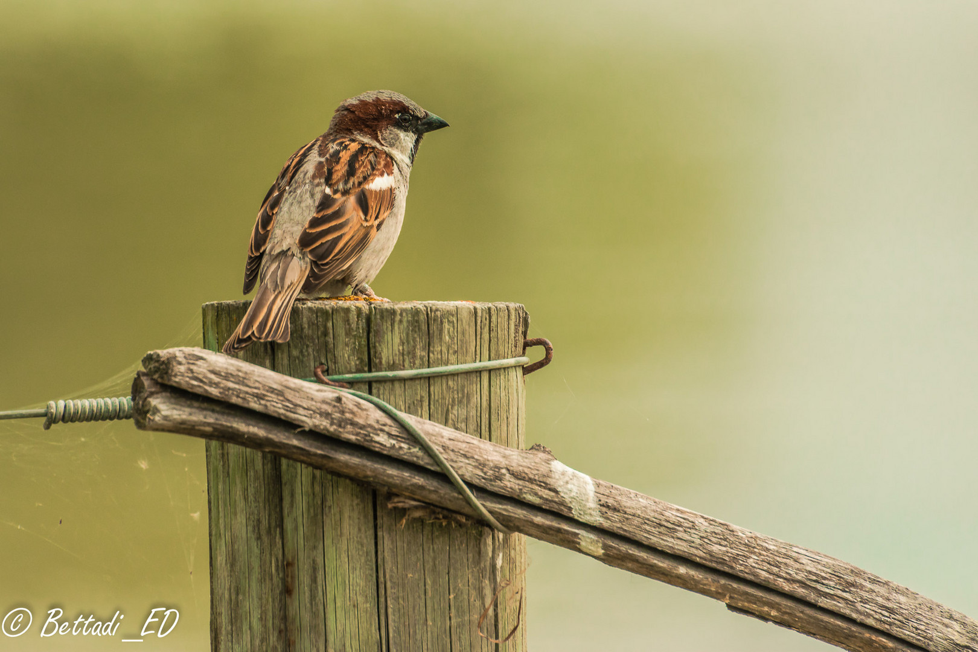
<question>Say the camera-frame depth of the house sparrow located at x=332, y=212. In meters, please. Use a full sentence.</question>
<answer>The camera sees the house sparrow located at x=332, y=212 at a depth of 0.368 m.</answer>
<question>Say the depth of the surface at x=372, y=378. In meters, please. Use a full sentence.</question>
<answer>The camera sees the surface at x=372, y=378 at a depth of 0.276 m.</answer>
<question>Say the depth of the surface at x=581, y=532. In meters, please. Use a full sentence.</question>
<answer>The camera sees the surface at x=581, y=532 at a depth of 0.277 m.</answer>
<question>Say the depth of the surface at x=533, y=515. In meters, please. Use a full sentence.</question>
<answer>The camera sees the surface at x=533, y=515 at a depth of 0.275 m.</answer>
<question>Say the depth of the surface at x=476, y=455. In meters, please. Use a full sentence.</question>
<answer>The camera sees the surface at x=476, y=455 at a depth of 0.269 m.</answer>
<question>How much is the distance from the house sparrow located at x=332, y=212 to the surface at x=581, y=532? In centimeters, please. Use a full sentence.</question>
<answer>The 3D distance between the house sparrow located at x=332, y=212 and the surface at x=581, y=532 comes to 17.7 cm.</answer>
